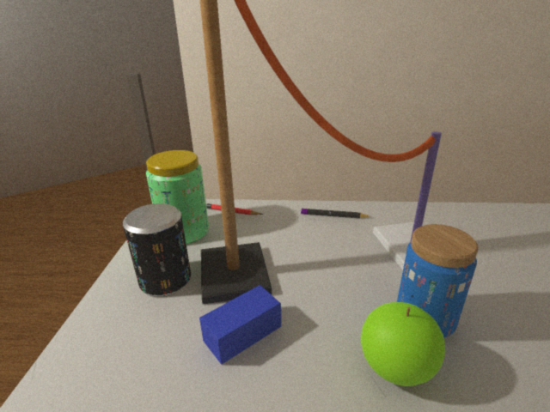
Question: How far does point (290,221) sit from the jar near (439,273)?
[1] 63.2 cm
[2] 16.6 cm
[3] 32.3 cm
[4] 123.5 cm
Answer: [3]

Question: Find the real distance, not the image one, between the can near (158,248) and the box near (241,323).
[1] 14.6 cm
[2] 21.0 cm
Answer: [1]

Question: please estimate depth for the jar near (439,273)
[1] 37.4 cm
[2] 52.9 cm
Answer: [1]

Question: Estimate the camera's range to the box near (241,323).
[1] 74.5 cm
[2] 39.7 cm
[3] 21.2 cm
Answer: [2]

Question: Is the can near (158,248) located more distant from the camera compared to point (361,378)?
[1] No
[2] Yes
Answer: [2]

Question: Estimate the camera's range to point (355,198).
[1] 229.3 cm
[2] 108.7 cm
Answer: [2]

